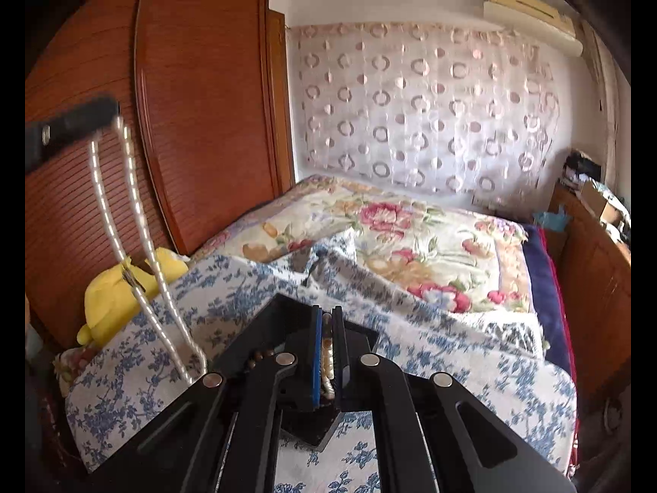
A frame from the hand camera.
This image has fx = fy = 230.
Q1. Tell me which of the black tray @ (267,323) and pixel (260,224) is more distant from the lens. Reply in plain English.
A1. Ranking the black tray @ (267,323) and pixel (260,224) by depth, the farther comes out as pixel (260,224).

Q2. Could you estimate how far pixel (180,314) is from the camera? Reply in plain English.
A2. The camera sees pixel (180,314) at a depth of 30.9cm.

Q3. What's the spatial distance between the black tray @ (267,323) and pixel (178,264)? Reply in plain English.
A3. Measured in 3D, the distance from the black tray @ (267,323) to pixel (178,264) is 50.3cm.

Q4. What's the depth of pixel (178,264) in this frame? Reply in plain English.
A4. Relative to the camera, pixel (178,264) sits at a depth of 59.0cm.

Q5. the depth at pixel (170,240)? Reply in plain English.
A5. Along the camera's viewing axis, pixel (170,240) is 83.1cm out.

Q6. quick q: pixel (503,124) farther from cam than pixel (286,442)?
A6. yes

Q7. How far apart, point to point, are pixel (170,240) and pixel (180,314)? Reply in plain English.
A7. As the crow flies, pixel (170,240) to pixel (180,314) is 69.3cm.

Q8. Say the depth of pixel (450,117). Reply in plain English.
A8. In camera coordinates, pixel (450,117) has a depth of 138.8cm.

